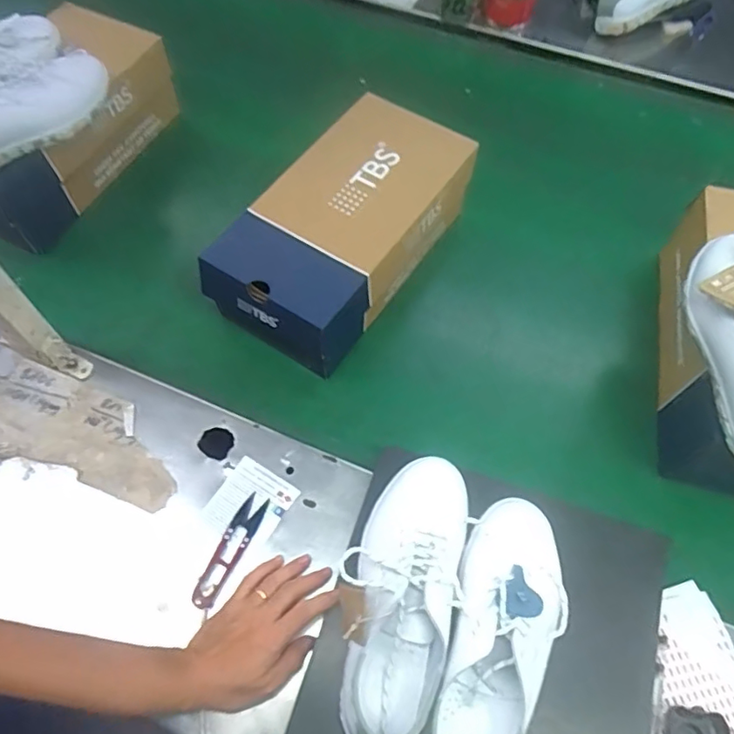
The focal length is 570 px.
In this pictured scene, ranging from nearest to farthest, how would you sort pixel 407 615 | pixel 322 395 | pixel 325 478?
pixel 407 615, pixel 325 478, pixel 322 395

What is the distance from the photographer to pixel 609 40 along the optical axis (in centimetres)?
101.1

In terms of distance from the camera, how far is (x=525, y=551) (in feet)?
1.71

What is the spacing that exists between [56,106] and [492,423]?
648 millimetres

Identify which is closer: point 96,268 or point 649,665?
point 649,665

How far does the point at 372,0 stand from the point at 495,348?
756mm

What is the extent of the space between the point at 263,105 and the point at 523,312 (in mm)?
634

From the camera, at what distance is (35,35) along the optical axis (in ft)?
2.46

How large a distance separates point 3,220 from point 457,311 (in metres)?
0.59

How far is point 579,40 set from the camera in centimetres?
102.2

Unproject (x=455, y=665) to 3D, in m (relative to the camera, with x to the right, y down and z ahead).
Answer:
(0.070, 0.237, 0.453)

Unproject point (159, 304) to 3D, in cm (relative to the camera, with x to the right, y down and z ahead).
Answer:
(-27.3, -8.2, 74.9)

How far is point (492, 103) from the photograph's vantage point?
3.049 ft

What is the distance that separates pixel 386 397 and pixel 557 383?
0.706 ft

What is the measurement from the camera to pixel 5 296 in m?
0.56

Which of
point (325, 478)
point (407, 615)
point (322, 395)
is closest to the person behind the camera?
point (407, 615)

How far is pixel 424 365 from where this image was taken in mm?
712

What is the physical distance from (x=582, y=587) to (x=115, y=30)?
0.93m

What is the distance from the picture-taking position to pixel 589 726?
0.49 m

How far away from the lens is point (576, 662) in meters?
0.52

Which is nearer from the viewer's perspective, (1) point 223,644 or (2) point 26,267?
(1) point 223,644

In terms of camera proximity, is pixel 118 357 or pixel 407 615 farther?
pixel 118 357

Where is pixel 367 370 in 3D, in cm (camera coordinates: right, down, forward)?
(0.1, 0.4, 70.6)
